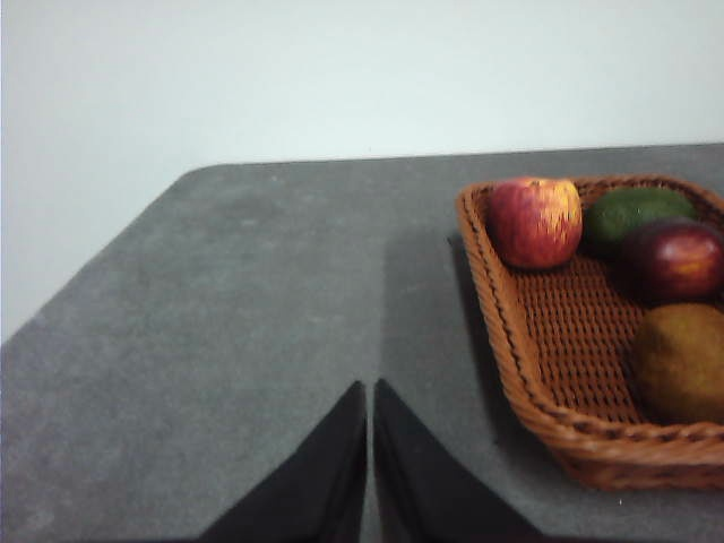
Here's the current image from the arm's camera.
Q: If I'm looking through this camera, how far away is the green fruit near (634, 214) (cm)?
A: 37.9
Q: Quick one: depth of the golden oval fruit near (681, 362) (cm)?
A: 24.7
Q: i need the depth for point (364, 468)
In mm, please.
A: 116
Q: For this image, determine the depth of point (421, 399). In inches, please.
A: 11.9
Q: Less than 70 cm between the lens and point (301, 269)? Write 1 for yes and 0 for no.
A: 1
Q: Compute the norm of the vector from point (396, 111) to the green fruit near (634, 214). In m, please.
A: 0.389
